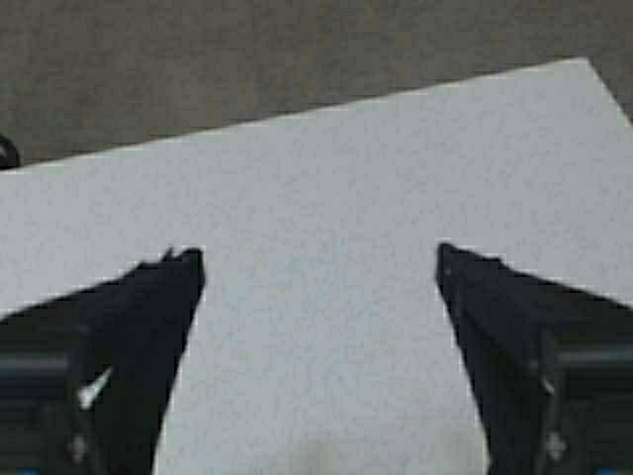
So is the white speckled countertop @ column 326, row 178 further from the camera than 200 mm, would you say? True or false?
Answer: true
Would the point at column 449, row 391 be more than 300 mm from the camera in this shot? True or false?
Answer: true
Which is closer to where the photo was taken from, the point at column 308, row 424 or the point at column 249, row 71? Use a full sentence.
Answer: Of the point at column 308, row 424 and the point at column 249, row 71, the camera is closer to the point at column 308, row 424.
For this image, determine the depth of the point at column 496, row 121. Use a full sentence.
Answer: The estimated depth of the point at column 496, row 121 from the camera is 619 mm.
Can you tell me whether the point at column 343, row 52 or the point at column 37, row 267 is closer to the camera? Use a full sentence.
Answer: In the comparison between the point at column 343, row 52 and the point at column 37, row 267, the closer to the camera is the point at column 37, row 267.
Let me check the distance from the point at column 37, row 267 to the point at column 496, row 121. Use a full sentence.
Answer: A string stretched from the point at column 37, row 267 to the point at column 496, row 121 would measure 456 mm.
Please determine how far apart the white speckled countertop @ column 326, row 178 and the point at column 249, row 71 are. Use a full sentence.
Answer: From the white speckled countertop @ column 326, row 178 to the point at column 249, row 71 it is 1257 mm.
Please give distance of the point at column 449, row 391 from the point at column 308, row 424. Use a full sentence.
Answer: The point at column 449, row 391 and the point at column 308, row 424 are 103 mm apart.
